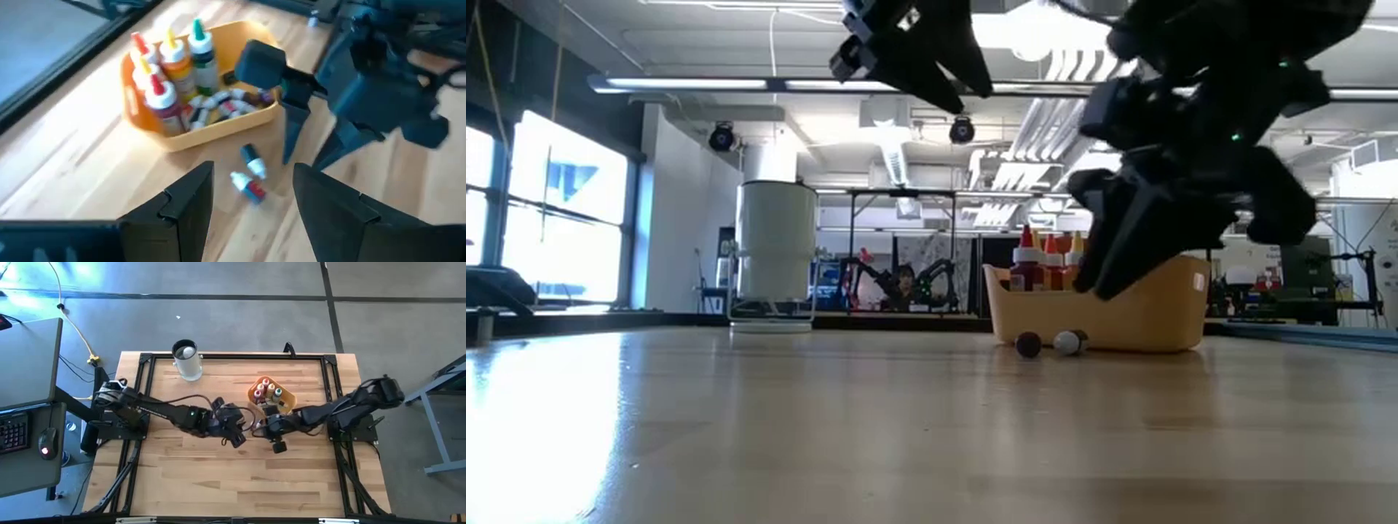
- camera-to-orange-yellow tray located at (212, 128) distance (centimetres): 31
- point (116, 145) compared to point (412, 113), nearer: point (412, 113)
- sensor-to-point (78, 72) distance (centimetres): 43
